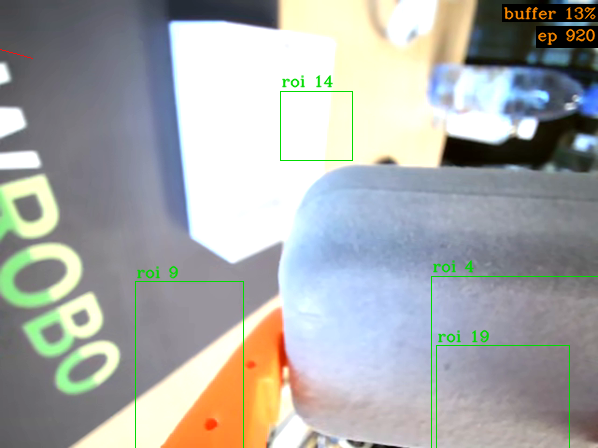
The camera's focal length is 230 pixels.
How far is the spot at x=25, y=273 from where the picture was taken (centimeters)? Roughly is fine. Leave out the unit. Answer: 19
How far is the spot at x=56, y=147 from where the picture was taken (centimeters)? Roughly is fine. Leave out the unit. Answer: 18
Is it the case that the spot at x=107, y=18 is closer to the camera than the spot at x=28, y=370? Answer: yes
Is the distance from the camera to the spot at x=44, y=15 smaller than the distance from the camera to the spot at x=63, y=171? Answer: yes
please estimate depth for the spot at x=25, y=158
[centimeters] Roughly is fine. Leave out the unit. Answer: 17
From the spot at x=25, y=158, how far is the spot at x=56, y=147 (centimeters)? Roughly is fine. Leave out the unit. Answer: 2
